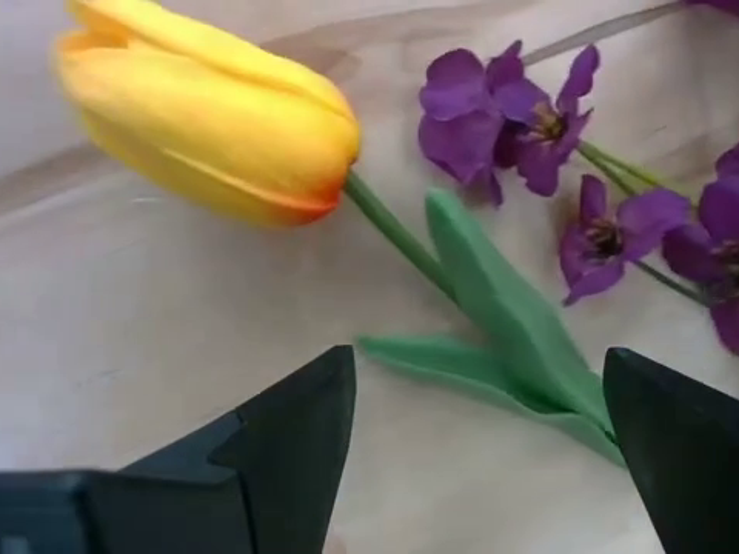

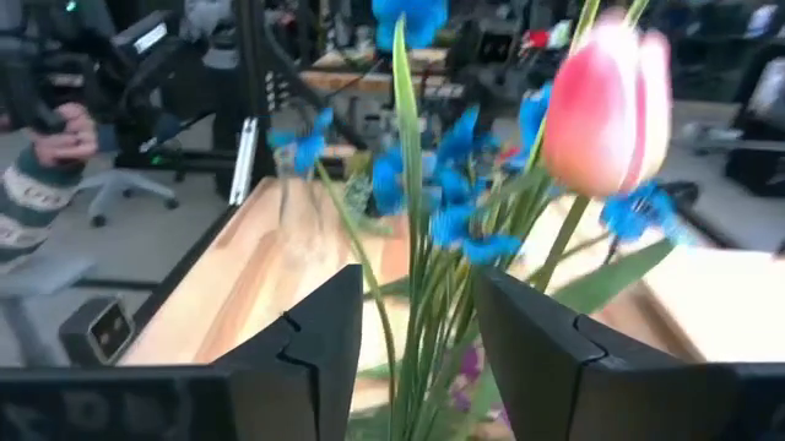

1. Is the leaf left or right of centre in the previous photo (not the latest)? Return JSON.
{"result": "right"}
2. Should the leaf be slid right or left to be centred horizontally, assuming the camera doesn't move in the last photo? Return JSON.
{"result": "left"}
